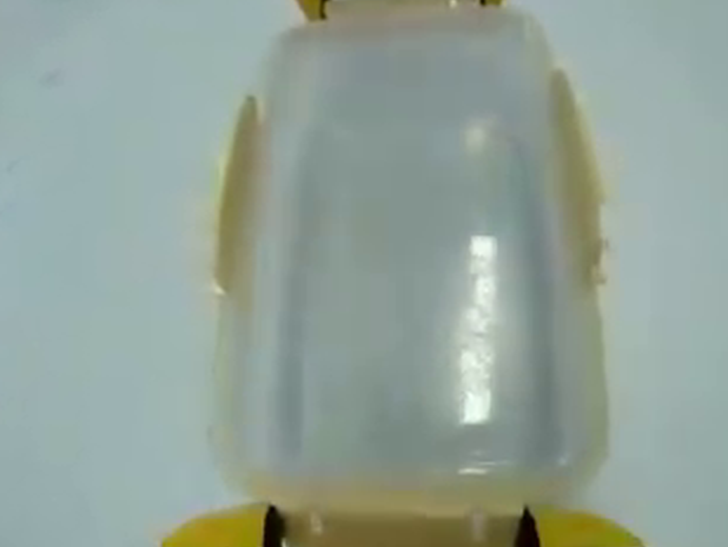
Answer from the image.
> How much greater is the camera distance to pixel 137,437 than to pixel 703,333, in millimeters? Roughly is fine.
32 millimetres.
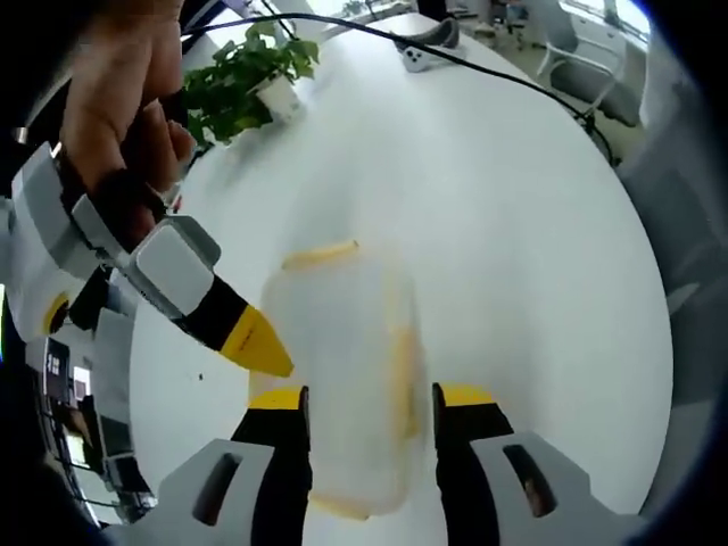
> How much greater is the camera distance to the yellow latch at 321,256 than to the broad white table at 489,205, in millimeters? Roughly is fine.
55 millimetres.
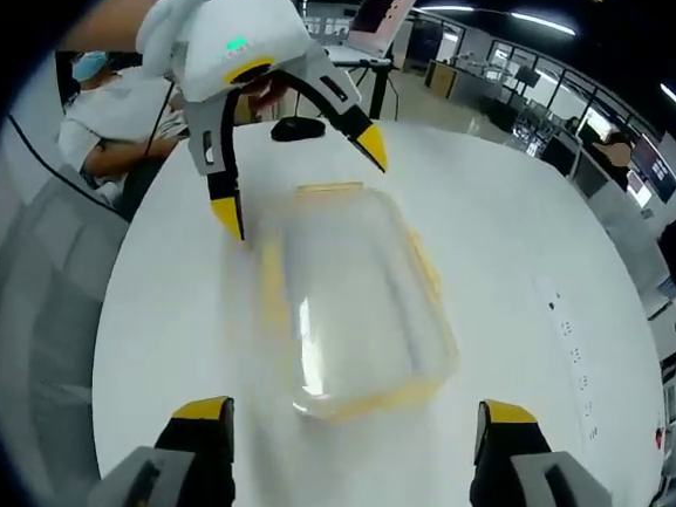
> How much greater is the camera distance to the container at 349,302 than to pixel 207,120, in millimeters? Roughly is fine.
88 millimetres.
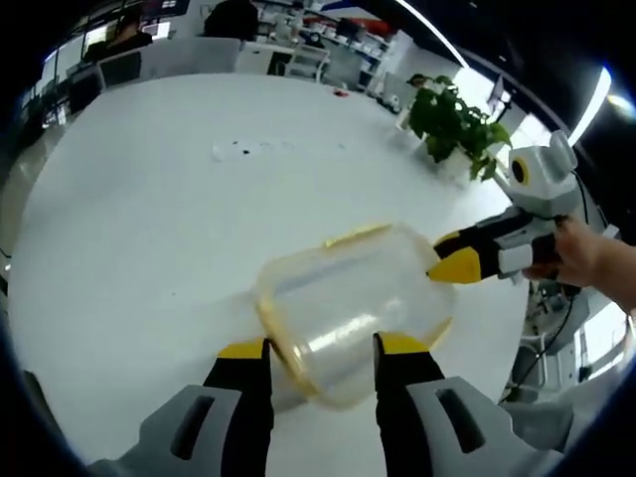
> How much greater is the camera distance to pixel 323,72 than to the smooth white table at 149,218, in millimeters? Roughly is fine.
1923 millimetres.
